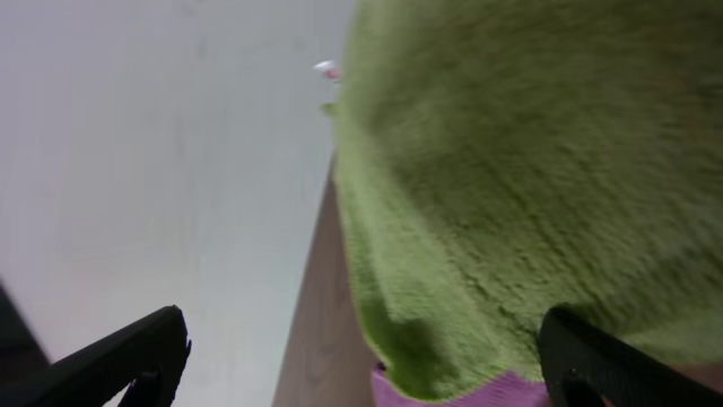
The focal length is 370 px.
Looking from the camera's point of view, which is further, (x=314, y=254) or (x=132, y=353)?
(x=314, y=254)

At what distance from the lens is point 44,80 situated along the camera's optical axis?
0.318 metres

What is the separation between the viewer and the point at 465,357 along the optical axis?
14.9cm

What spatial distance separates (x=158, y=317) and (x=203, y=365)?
2.255ft

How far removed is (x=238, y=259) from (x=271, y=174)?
6.00 inches

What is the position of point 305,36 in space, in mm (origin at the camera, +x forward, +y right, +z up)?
(331, -48, 149)

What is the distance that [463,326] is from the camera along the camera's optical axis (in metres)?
0.145

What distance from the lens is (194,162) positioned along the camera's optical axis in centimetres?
39.7

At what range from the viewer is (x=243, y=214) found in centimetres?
45.6

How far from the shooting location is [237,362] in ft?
2.254

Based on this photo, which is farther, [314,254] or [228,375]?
[228,375]

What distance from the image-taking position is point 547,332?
0.092 meters

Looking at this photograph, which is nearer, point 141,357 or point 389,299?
point 141,357

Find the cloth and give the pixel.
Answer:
(531,170)

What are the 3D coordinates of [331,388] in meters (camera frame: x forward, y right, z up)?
(0.416, -0.030, -0.213)

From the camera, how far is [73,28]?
0.981 feet

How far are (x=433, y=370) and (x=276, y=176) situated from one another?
31.4 cm

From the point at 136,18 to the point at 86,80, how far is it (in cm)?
7.7
